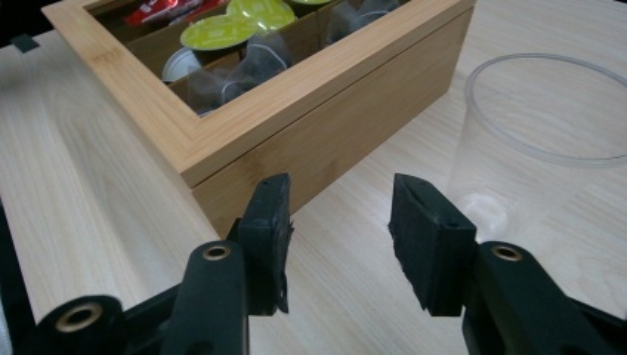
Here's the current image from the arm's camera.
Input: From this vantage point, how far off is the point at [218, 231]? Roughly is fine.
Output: It's 17 cm away.
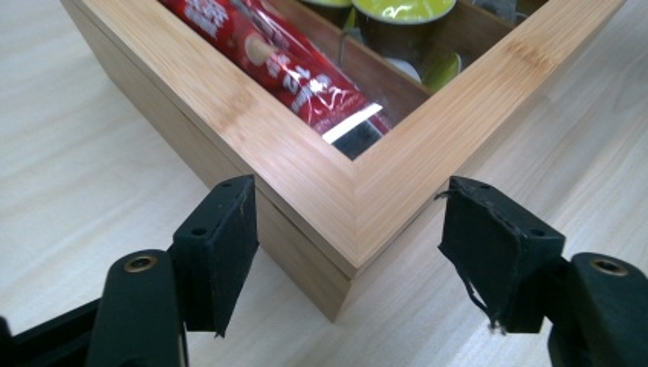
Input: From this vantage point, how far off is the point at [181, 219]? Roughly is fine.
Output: It's 18 cm away.
